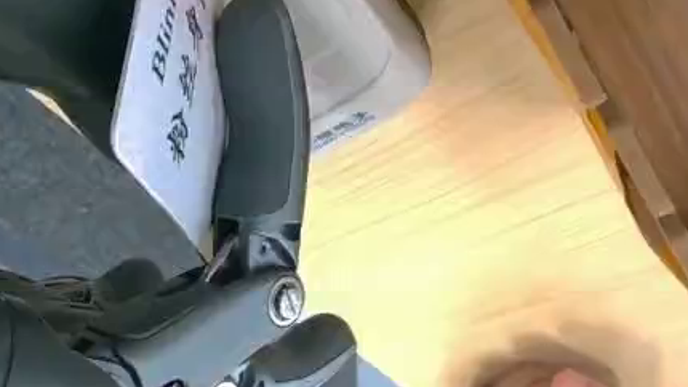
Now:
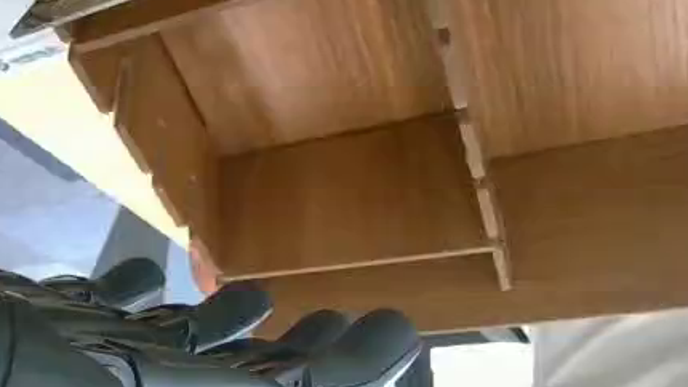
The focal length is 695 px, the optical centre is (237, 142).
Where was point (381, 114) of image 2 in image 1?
out of view
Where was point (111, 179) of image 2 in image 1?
[377, 340]
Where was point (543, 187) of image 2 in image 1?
out of view
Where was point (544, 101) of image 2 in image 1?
out of view
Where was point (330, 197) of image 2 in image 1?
out of view
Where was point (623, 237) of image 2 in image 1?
out of view
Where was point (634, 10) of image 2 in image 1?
out of view
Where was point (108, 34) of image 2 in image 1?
out of view
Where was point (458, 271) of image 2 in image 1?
out of view
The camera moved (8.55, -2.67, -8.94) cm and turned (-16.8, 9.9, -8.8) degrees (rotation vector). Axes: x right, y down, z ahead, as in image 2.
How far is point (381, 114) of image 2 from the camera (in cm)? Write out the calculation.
In image 1: out of view, so can't triangulate
Depth ≈ 25.6 cm
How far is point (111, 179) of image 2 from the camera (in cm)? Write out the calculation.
In image 1: (377, 340)
Lens distortion: small
Corrected for the turn = (377, 340) rotated by (16.8, -9.9, 8.8) degrees = (237, 139)
Disparity in x = 237 - 111 = 126 px
Pixels from centre = 237 - 237 = 0 px
Depth = (focal length · move right - pixels from centre · move ahead) / disparity = (695 · 8.55 - 0 · (-8.94)) / 126 = (5942.25 - 0) / 126 = 5942.25 / 126 = 47.2 cm
